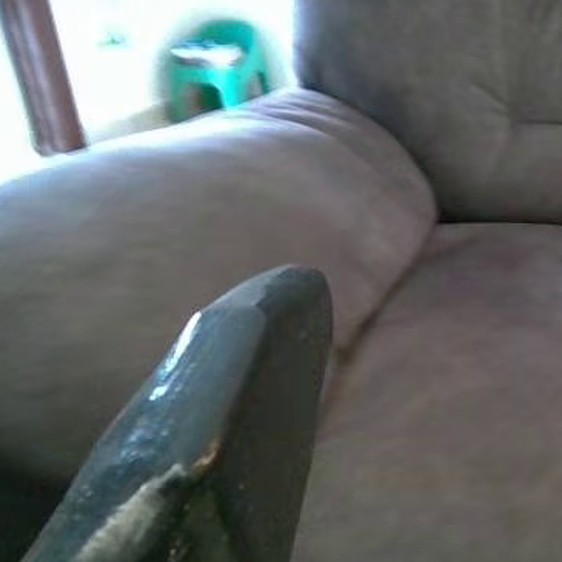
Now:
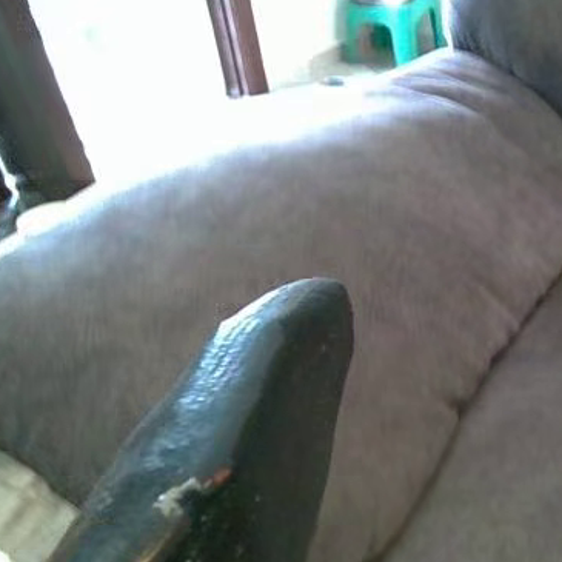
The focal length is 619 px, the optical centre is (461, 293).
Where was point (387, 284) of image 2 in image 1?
[272, 254]
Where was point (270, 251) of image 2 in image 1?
[168, 226]
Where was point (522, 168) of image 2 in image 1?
[371, 180]
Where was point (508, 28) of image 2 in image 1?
[348, 69]
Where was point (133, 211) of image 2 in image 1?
[29, 197]
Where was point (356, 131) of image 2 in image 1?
[225, 143]
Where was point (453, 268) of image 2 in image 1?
[324, 248]
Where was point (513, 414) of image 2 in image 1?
[385, 364]
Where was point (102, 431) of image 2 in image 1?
[31, 368]
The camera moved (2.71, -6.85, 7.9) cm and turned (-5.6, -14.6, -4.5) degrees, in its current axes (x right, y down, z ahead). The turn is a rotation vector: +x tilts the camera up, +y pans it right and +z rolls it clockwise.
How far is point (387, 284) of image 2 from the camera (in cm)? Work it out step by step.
Match in image 1: (272, 254)
Lens distortion: small
Corrected for the turn = (272, 254) rotated by (5.6, 14.6, 4.5) degrees = (440, 187)
Parallax in y = 187 - 284 = -97 px
Pixels from centre = 187 - 293 = -106 px
Depth = (focal length * move down - pixels from centre * move ahead) / parallax = (619 * (-6.85) - (-106) * 7.9) / (-97) = (-4240.15 - (-837.4)) / (-97) = -3402.75 / (-97) = 35.1 cm
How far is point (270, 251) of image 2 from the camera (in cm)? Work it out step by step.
Match in image 1: (168, 226)
Lens distortion: small
Corrected for the turn = (168, 226) rotated by (5.6, 14.6, 4.5) degrees = (348, 156)
Parallax in y = 156 - 251 = -95 px
Pixels from centre = 156 - 293 = -137 px
Depth = (focal length * move down - pixels from centre * move ahead) / parallax = (619 * (-6.85) - (-137) * 7.9) / (-95) = (-4240.15 - (-1082.3)) / (-95) = -3157.85 / (-95) = 33.2 cm
